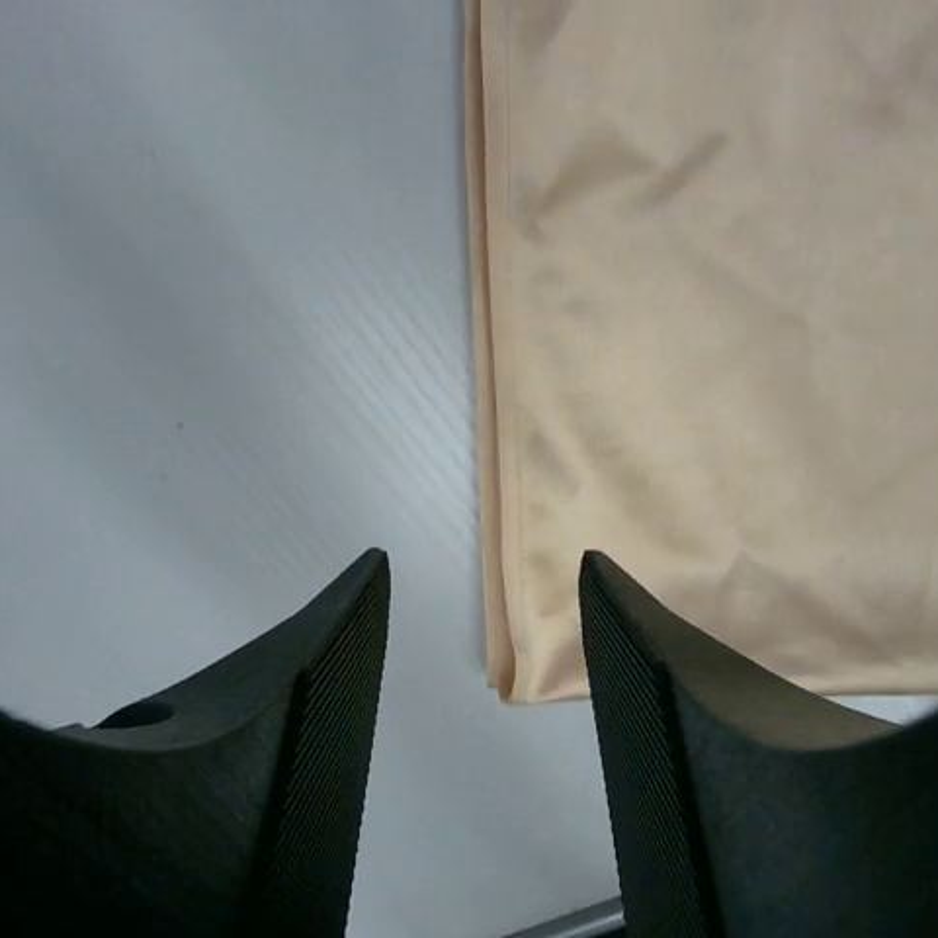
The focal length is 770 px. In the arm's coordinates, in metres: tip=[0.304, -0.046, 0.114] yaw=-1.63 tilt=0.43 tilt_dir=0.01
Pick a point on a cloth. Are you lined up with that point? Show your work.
Cloth: at (798, 272)
Going straight down, the gripper lands at: (493, 388)
Offset right in the image ≈ 0.090 m
Offset up in the image ≈ 0.037 m
Image right, in the arm's axes = (cos(yaw), sin(yaw)) = (cos(-1.63), sin(-1.63)) = (-0.059, -0.998)
Image up, in the arm's axes = (-sin(yaw), cos(yaw)) = (0.998, -0.059)
Move = offset right · image right + offset up · image up = 0.090 · (-0.059, -0.998) + 0.037 · (0.998, -0.059) = (0.032, -0.092) m
Goal = tip + move = (0.304, -0.046) + (0.032, -0.092) = (0.336, -0.138) m
Length of the move = √(0.032² + (-0.092)²) = 0.097 m
Lined up (within 0.02 m)? 0.097 ≥ 0.02, so no
